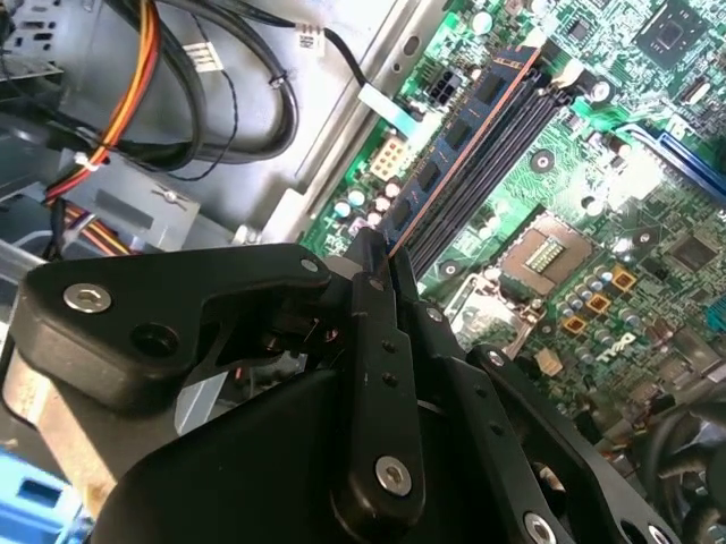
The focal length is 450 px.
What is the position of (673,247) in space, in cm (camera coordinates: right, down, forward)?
(17.1, -1.3, 24.5)

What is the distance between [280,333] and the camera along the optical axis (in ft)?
0.36

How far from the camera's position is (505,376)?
4.28 inches

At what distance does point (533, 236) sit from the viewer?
244mm

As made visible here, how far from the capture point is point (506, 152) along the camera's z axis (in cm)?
21.8

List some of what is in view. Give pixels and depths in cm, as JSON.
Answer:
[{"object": "ram", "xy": [471, 130], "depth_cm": 15.4}]

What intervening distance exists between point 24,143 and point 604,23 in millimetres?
260

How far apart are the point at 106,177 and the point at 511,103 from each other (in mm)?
185

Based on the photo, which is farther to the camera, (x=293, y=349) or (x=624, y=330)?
(x=624, y=330)

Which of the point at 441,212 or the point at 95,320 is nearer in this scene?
the point at 95,320

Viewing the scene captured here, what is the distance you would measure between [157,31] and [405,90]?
108 millimetres

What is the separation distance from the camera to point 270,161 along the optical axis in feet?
0.81

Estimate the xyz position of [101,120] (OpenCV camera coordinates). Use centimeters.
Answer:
(-14.1, -8.1, 24.0)

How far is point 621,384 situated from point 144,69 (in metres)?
0.32

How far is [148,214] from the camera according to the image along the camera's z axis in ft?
0.67

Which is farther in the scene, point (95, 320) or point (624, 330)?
point (624, 330)

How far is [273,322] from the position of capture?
0.11 meters

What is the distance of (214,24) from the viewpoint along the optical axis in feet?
0.63
